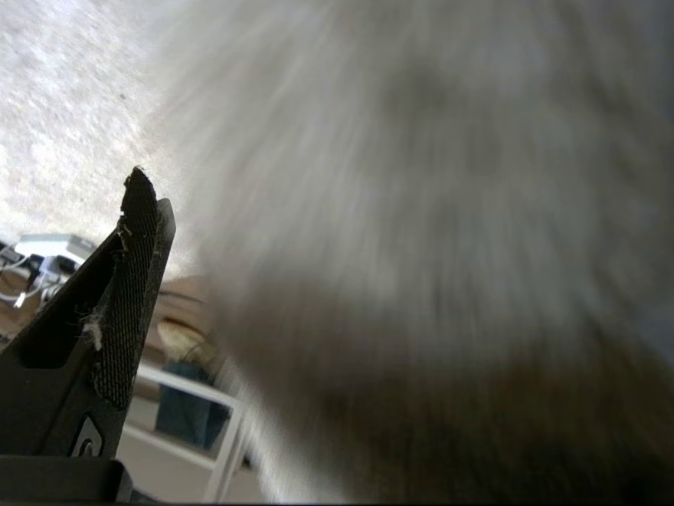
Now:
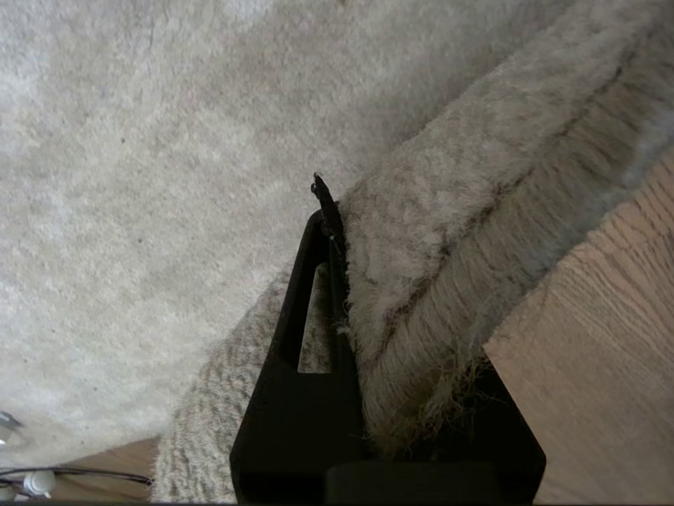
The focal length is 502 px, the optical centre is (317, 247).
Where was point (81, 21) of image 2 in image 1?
out of view
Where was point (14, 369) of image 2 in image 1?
[77, 206]
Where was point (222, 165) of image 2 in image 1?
[159, 19]
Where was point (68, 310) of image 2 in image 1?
[94, 158]
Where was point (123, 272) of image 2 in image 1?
[120, 126]
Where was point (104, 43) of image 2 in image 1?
out of view
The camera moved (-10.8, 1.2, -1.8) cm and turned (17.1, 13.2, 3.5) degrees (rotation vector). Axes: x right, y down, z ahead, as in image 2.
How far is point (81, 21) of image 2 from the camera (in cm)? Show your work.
Match in image 1: out of view, so can't triangulate
Depth by eye ~ 24.2 cm
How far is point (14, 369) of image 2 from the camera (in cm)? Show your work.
Match in image 1: (77, 206)
Lens distortion: small
Corrected for the turn = (77, 206) rotated by (-17.1, -13.2, -3.5) degrees = (-94, 386)
Parallax in x = -94 - 14 = -108 px
Pixels from centre = -94 - 317 = -411 px
Depth = (focal length * move right - pixels from centre * move ahead) / parallax = (502 * (-10.8) - (-411) * (-1.8)) / (-108) = (-5421.6 - 739.8) / (-108) = -6161.4 / (-108) = 57.0 cm
